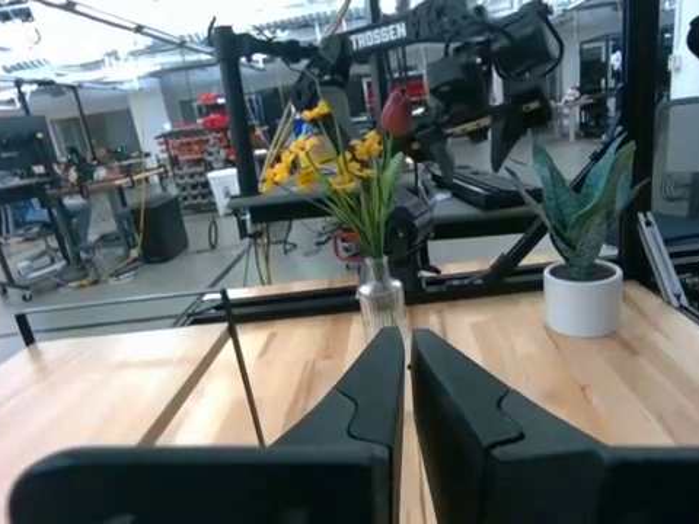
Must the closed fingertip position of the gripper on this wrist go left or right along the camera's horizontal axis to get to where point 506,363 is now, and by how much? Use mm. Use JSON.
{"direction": "right", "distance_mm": 172}

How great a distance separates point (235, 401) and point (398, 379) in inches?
20.70

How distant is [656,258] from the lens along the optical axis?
656 millimetres

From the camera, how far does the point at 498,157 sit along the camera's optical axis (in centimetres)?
54.5

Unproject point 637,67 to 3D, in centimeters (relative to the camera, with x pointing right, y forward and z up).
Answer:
(36.9, 59.0, 24.9)

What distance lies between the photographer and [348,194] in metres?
0.642

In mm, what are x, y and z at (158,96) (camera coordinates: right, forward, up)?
(-1610, 4014, 1391)

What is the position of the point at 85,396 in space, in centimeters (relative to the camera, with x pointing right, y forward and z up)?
(-18.7, 33.7, -9.6)

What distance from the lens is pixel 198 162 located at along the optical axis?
4133mm

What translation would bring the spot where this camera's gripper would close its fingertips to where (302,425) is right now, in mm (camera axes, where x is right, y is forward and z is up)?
(-20, -46, -2)

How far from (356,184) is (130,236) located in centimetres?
372.7

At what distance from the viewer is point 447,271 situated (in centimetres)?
83.5

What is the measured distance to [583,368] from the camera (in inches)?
20.31

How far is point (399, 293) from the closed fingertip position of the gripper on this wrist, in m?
0.527

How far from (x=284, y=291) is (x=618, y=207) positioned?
0.542 meters

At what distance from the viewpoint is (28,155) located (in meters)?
3.635

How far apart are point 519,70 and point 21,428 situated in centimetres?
57.4

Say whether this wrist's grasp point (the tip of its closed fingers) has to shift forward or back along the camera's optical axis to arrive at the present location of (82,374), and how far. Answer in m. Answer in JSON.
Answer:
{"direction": "forward", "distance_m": 0.262}

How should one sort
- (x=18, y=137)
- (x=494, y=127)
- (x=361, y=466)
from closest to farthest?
(x=361, y=466) < (x=494, y=127) < (x=18, y=137)

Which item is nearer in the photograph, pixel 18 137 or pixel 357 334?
pixel 357 334

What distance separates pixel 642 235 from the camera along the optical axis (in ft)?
2.198

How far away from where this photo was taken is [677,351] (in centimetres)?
51.8

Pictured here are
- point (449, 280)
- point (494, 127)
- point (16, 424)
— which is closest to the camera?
point (16, 424)

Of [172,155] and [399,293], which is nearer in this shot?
[399,293]

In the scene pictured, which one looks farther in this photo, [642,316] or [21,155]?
[21,155]

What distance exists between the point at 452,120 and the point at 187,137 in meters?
3.930

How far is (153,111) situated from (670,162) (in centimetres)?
376.5
